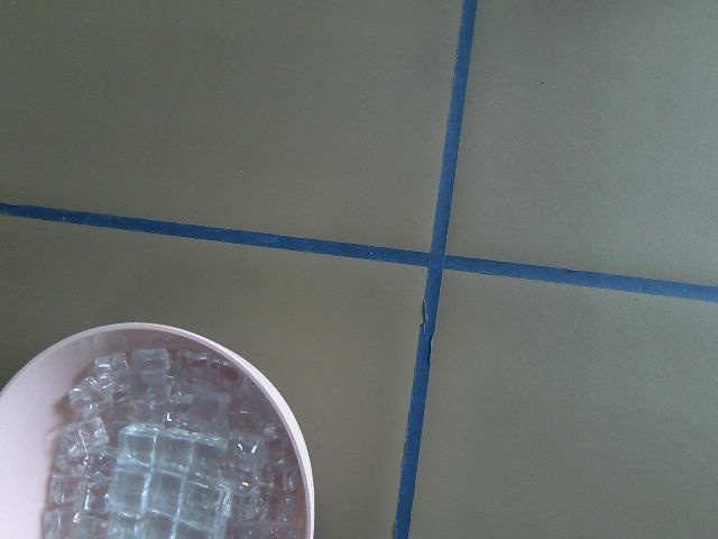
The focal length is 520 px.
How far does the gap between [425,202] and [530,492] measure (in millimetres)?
208

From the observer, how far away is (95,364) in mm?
328

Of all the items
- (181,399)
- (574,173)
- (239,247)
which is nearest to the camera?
(181,399)

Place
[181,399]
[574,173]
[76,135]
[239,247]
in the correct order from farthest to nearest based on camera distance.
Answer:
[76,135] > [239,247] > [574,173] > [181,399]

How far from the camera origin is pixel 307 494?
10.48 inches

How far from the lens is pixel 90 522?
326 mm

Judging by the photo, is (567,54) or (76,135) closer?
(567,54)

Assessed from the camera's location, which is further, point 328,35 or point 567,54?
point 328,35

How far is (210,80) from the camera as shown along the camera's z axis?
0.402 meters

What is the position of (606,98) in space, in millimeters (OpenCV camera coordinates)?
(172, -118, 362)

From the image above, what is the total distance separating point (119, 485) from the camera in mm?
322

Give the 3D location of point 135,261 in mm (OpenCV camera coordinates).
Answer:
(-171, -5, 395)

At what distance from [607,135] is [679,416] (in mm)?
194

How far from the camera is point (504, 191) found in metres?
0.365

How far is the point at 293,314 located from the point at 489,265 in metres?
0.144

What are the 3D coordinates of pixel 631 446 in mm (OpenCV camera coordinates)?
(178, 117, 340)

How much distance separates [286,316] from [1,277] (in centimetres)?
23.3

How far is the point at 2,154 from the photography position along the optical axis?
418 millimetres

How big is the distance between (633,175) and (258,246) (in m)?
0.268

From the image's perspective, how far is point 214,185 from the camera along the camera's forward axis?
393 millimetres

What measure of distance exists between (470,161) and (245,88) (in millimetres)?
180

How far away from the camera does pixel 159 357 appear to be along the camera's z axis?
334 mm

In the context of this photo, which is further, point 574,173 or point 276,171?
point 276,171
